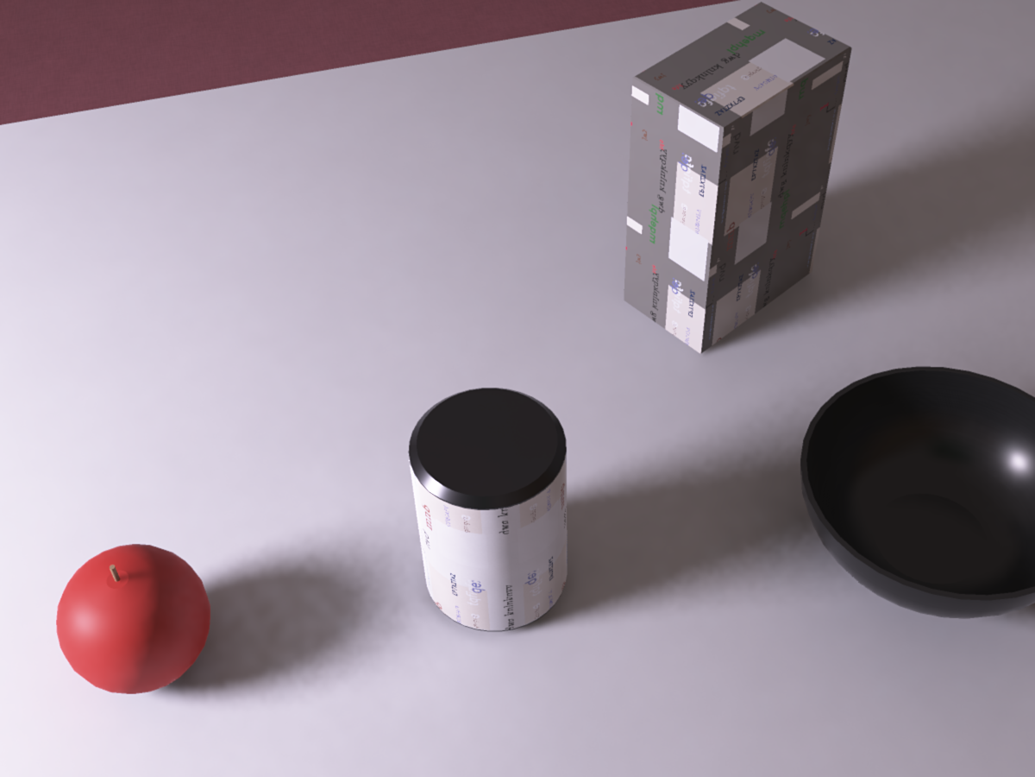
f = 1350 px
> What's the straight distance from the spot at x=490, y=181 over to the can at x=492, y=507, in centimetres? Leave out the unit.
37.8
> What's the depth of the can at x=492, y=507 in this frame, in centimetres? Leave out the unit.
60.8
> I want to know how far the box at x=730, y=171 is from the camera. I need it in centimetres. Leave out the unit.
71.9
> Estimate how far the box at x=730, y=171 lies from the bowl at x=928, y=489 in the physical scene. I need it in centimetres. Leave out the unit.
20.3
